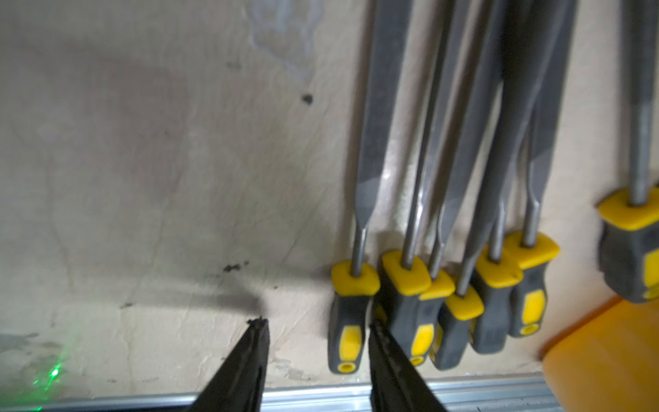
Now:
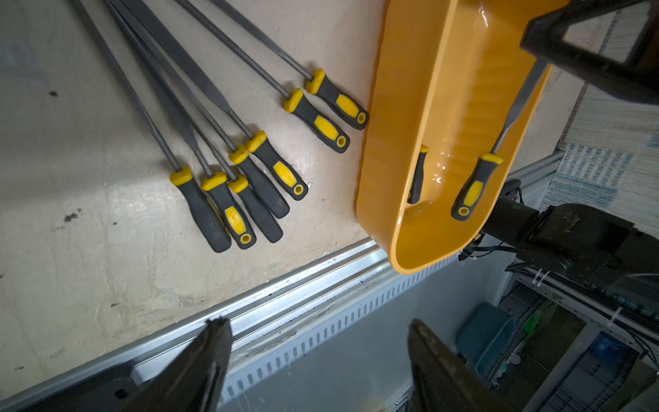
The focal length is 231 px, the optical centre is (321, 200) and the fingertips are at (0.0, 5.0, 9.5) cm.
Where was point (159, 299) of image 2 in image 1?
[270, 366]
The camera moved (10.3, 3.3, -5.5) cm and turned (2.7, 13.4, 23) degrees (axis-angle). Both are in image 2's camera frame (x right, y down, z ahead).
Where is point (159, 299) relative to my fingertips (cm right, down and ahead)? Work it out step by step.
In image 1: (270, 366)
Lens distortion: small
With the camera's turn undone = (270, 366) rotated by (-2.7, -13.4, -23) degrees = (288, 410)
Parallax in x = 288 − 159 = 129 px
Pixels from centre = 288 − 321 = -33 px
Depth = (focal length × move right − pixels from centre × move ahead) ÷ parallax = (231 × 10.3 − (-33) × (-5.5)) ÷ 129 = (2379.3 − 181.5) ÷ 129 = 2197.8 ÷ 129 = 17.0 cm
Right of the camera ≈ -11.9 cm
Down from the camera ≈ 6.9 cm
Offset = (right, down, depth) − fingertips = (-11.9, 6.9, 17.0) − (0.0, 5.0, 9.5) = (-11.9, 1.9, 7.5) cm
Between the fingers? no
